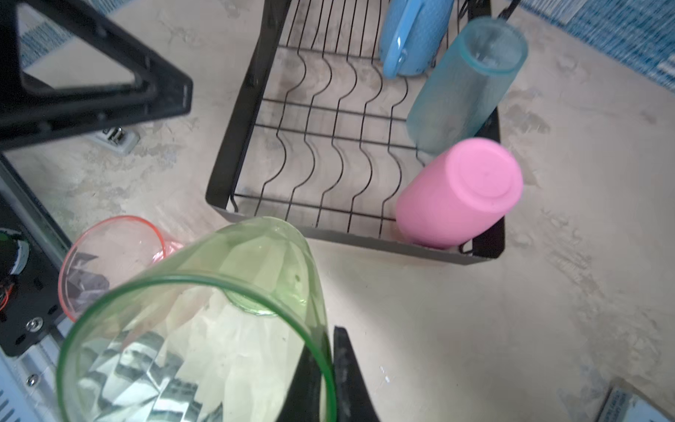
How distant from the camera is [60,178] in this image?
12.13 inches

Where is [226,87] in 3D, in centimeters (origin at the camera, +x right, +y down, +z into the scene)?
(-16.6, -17.2, 36.3)

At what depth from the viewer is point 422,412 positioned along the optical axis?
0.262m

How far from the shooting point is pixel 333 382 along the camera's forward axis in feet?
0.252

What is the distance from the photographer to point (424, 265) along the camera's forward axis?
30.3cm

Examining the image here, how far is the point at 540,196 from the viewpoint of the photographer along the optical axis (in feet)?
1.106

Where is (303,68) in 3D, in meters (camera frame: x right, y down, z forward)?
(-0.050, -0.194, 0.358)

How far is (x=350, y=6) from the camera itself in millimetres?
406

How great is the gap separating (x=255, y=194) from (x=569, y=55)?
1.730 feet

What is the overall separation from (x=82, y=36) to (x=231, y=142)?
7.71 inches

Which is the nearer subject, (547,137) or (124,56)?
(124,56)

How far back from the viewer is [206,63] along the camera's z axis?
373mm

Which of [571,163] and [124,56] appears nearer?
[124,56]

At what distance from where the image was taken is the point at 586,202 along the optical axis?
339 millimetres

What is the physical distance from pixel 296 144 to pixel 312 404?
0.301 m

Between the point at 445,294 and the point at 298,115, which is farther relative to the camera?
the point at 298,115

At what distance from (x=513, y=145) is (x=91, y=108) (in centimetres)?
43.2
